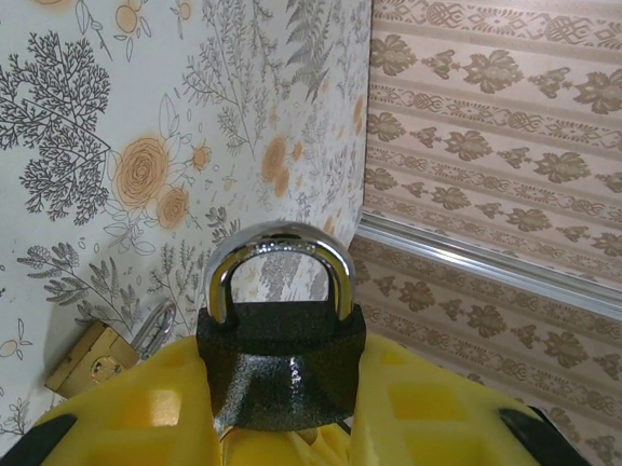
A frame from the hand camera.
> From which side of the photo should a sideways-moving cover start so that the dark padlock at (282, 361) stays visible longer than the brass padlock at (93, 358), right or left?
Left
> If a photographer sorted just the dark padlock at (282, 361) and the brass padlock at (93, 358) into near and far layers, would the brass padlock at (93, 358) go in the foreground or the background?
The background
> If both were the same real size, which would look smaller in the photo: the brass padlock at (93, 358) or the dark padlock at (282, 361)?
The brass padlock
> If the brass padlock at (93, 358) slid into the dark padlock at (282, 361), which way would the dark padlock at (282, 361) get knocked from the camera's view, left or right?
Right
